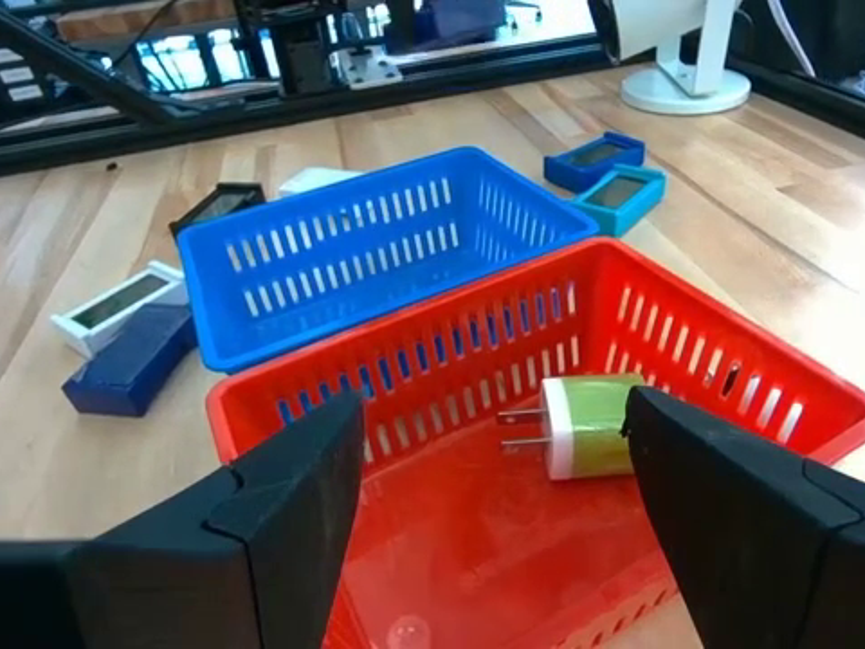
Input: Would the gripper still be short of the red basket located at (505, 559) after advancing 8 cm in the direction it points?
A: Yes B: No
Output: B: No
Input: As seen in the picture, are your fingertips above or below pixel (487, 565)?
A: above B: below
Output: A: above
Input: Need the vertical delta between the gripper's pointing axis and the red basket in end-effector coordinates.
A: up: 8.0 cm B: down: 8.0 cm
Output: B: down: 8.0 cm
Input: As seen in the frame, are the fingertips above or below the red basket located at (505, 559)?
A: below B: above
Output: B: above
